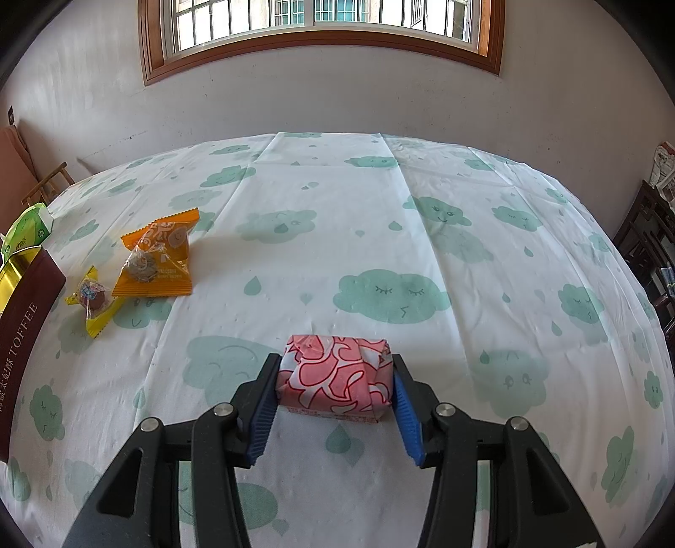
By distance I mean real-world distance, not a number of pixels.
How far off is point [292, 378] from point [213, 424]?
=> The estimated distance from point [292, 378] to point [213, 424] is 39 millimeters.
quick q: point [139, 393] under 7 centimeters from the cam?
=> No.
